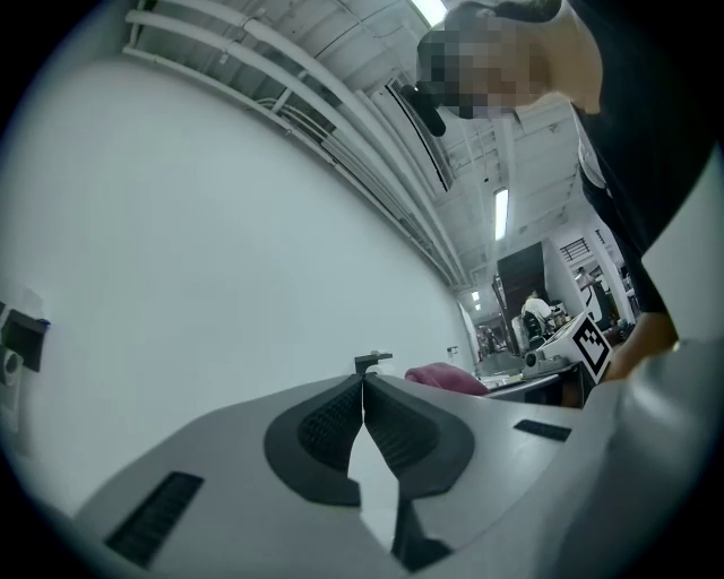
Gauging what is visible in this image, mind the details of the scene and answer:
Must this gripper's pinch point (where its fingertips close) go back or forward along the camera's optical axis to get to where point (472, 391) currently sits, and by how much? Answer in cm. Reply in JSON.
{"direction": "forward", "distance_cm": 3.6}

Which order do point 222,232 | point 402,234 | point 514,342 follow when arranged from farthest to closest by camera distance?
point 514,342 > point 402,234 > point 222,232

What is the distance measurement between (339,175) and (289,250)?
1.160 m

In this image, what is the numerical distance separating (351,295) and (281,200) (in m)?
0.566

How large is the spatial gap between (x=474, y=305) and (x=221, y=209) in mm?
5940

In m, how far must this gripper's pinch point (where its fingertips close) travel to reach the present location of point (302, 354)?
0.483

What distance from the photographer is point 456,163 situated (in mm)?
1554

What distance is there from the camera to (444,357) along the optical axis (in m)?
1.708

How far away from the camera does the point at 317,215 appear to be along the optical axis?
2.884 ft

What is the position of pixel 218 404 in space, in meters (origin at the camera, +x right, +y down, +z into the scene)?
(-0.328, 0.264, 0.288)

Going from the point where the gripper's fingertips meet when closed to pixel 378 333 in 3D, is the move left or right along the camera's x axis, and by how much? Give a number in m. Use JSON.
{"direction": "right", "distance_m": 0.095}

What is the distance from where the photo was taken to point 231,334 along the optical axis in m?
0.380

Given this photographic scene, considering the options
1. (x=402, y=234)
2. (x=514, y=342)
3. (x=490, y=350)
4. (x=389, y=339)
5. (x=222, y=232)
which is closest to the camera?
(x=222, y=232)

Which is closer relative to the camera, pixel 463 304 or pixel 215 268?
pixel 215 268

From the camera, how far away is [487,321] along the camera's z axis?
15.564 ft

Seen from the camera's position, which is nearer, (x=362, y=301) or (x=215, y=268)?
(x=215, y=268)

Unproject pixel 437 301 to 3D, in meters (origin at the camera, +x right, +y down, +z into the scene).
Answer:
(1.123, 0.145, 2.345)

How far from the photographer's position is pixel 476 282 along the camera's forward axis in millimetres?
4002

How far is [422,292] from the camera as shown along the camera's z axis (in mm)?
1883

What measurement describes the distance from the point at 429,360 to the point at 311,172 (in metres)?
1.715

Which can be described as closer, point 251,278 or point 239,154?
point 251,278

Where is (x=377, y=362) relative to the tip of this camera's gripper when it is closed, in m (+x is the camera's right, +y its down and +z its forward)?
(0.064, 0.235, 0.553)

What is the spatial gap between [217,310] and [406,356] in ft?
3.384

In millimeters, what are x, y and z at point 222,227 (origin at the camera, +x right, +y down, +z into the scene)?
(-441, -205, 447)

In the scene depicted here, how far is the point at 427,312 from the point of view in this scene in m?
1.743

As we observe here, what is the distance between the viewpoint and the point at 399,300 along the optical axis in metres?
1.298

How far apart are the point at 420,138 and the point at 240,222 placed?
5.021 ft
